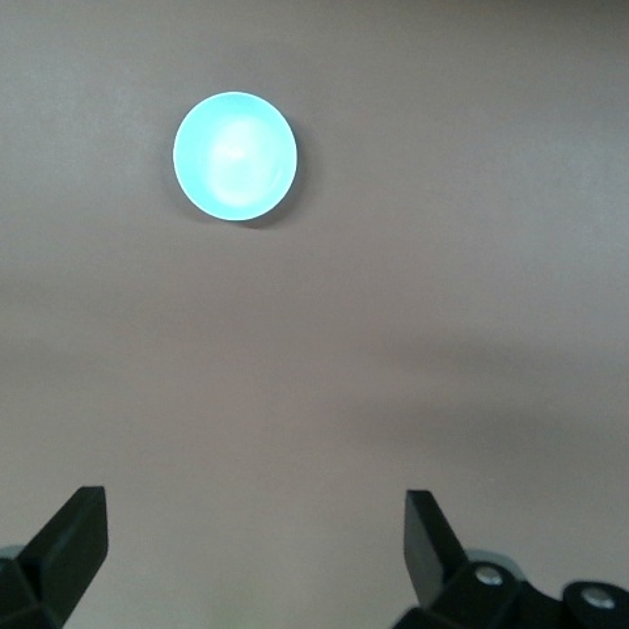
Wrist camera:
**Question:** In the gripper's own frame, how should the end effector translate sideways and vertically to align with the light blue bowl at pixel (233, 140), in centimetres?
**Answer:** 4.8 cm left, 19.8 cm up

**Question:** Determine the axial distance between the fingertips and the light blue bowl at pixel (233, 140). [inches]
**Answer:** 15.1 in

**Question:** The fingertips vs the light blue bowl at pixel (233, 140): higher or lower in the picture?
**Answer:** lower

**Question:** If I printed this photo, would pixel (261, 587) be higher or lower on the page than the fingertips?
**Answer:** lower

